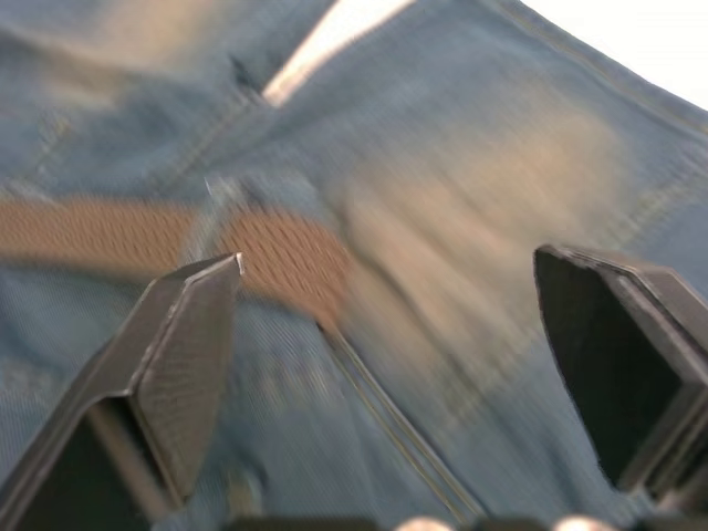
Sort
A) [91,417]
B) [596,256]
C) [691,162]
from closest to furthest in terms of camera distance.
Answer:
1. [91,417]
2. [596,256]
3. [691,162]

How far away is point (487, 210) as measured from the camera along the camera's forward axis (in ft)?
0.694

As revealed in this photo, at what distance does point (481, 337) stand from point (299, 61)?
0.201 metres

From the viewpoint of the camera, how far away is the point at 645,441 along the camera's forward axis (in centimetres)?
6.5

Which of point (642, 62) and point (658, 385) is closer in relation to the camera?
point (658, 385)

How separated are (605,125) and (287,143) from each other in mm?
175

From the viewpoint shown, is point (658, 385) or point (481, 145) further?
point (481, 145)

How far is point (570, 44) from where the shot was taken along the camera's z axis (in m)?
0.268

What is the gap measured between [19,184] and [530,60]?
303 millimetres

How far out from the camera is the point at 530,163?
22.5 centimetres

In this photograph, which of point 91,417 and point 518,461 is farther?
point 518,461

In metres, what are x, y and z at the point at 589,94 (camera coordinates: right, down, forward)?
(0.137, -0.096, 0.247)

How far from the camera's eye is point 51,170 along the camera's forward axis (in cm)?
23.9

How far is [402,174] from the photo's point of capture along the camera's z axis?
22.3 cm

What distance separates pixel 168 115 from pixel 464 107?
17.0 cm

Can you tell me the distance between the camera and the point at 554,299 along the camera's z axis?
90 millimetres

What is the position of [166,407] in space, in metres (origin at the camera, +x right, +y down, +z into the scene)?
(-0.029, 0.023, 0.066)

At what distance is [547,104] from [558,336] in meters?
0.200

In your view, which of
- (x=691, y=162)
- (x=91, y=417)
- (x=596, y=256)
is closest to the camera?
(x=91, y=417)

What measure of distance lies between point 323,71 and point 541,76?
13.0 centimetres

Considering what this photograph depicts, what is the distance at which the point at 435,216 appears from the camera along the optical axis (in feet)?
0.691

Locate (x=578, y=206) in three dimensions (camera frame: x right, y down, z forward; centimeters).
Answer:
(11.1, -2.7, 21.1)

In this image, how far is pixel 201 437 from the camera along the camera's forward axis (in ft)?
0.253
